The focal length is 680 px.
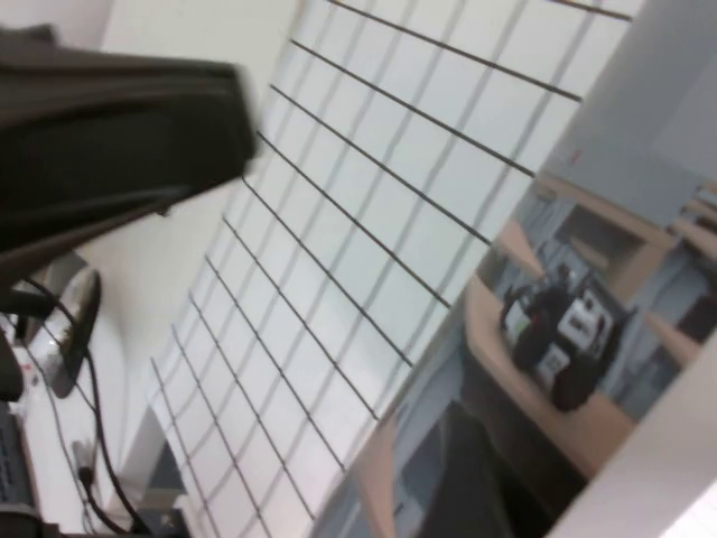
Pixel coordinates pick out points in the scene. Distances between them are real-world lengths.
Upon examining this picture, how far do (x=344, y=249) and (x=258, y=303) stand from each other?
0.107m

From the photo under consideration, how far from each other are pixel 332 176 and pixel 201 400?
0.730 ft

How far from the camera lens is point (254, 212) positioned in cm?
56.0

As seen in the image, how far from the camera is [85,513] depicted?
0.707 metres

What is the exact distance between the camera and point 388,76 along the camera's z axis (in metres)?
0.452

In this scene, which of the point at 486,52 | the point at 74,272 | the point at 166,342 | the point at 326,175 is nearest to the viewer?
the point at 486,52

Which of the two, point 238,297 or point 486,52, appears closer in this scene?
point 486,52

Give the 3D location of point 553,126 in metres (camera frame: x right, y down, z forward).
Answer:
(0.097, -0.078, 0.336)

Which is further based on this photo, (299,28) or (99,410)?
(99,410)

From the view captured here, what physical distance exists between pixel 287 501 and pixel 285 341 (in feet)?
0.356

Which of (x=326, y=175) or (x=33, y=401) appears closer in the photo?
(x=326, y=175)

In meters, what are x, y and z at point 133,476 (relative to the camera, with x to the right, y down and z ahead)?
(-0.218, 0.190, 0.672)

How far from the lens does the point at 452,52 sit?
407 mm

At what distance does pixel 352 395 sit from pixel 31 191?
28.8 centimetres

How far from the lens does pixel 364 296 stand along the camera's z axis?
1.394 feet

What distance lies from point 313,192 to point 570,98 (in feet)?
0.703

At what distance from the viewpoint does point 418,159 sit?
41.2cm

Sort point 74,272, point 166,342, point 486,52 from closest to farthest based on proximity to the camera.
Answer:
point 486,52, point 166,342, point 74,272

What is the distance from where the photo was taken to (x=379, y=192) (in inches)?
17.12

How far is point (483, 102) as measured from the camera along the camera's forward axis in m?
0.378

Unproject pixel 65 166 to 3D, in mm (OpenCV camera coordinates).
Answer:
(-62, -25, 147)

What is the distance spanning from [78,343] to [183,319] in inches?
10.28

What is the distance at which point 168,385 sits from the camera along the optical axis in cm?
62.0
